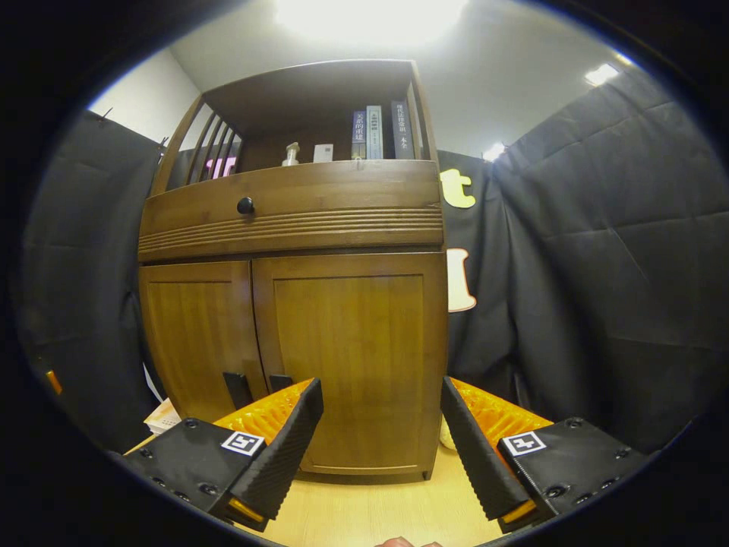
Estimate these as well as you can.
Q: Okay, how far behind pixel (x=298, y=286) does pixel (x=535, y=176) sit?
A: Approximately 48.9 centimeters.
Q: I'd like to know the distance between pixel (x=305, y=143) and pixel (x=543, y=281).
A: About 107.7 centimeters, straight-line.
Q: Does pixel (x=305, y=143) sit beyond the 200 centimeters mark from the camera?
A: no
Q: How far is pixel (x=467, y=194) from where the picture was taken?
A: 126.8 centimeters.
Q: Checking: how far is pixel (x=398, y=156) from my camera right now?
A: Its depth is about 45.3 centimeters.
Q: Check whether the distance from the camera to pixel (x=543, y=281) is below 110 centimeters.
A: yes
